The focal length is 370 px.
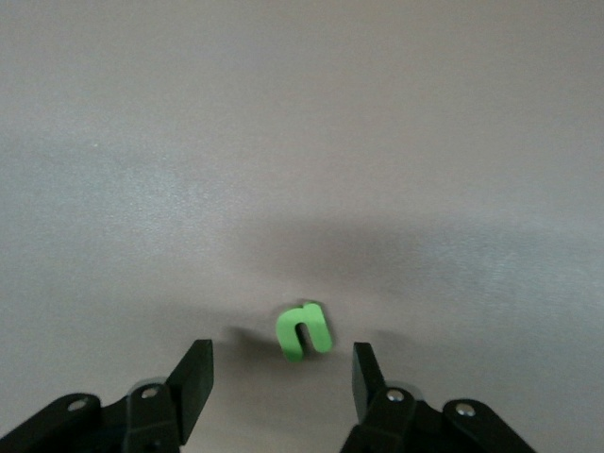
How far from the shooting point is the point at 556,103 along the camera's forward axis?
0.180 metres

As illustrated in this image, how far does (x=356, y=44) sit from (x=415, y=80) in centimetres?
3.4

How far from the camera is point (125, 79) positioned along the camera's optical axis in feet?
0.577

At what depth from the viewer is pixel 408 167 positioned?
0.179 m

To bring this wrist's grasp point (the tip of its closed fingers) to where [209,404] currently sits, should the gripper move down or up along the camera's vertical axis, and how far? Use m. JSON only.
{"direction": "down", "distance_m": 0.023}

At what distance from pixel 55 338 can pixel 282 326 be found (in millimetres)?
112

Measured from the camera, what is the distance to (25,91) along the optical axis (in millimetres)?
175

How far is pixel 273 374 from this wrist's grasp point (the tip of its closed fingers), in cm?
1.8

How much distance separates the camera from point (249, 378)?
17.9cm

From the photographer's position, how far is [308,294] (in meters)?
0.179

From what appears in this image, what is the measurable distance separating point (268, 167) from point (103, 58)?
96 millimetres

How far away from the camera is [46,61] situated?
17.5 cm

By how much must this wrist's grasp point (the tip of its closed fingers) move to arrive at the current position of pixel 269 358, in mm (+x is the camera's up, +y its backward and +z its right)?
(0, -15, -7)

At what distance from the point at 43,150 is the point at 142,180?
0.050 m

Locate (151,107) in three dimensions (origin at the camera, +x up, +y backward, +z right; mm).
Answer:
(60, -176, -74)

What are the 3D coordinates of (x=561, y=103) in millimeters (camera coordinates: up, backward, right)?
(63, -180, 127)

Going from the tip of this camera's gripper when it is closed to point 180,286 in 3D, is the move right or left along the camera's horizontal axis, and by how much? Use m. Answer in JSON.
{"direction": "left", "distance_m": 0.050}

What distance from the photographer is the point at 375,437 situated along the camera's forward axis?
87 millimetres

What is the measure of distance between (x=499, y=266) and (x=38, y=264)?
227 mm

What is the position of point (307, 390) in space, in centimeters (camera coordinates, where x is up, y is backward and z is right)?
(-7.9, -18.0, 0.1)

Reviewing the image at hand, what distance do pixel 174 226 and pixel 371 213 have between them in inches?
3.79

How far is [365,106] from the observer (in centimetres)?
17.8
